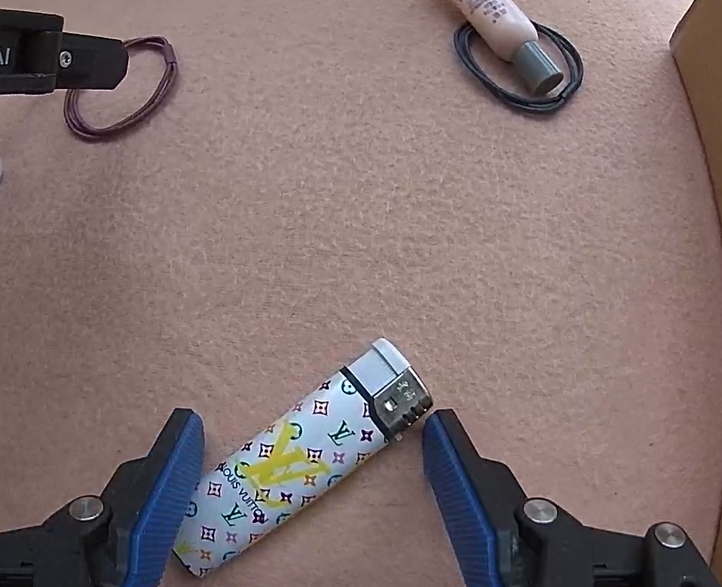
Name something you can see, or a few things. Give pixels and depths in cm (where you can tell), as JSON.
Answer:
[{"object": "patterned lighter", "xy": [301, 458], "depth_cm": 11.1}, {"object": "dark hair tie", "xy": [533, 105]}, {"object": "pink tube", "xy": [490, 8], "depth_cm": 14.7}]

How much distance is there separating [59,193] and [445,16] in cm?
16.7

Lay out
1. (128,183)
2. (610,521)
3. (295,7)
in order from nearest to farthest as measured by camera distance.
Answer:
(610,521) < (128,183) < (295,7)

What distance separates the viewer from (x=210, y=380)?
125 mm

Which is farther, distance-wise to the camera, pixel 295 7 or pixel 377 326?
pixel 295 7

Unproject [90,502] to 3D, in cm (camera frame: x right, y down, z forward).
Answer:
(-4.8, 3.8, 6.8)

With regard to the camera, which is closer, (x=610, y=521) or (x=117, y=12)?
(x=610, y=521)

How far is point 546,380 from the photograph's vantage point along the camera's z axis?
5.07 inches

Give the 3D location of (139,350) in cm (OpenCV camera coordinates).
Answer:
(-6.6, 1.7, 12.7)

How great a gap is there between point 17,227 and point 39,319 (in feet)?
0.131

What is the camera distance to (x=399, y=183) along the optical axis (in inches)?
5.67

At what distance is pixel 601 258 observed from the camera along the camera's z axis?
0.140 metres

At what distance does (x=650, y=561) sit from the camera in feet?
0.198

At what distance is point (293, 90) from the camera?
153 mm

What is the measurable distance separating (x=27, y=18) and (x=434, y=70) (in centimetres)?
13.6

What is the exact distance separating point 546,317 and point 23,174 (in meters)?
0.195

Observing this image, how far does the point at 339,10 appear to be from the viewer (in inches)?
6.54

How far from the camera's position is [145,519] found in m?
0.069
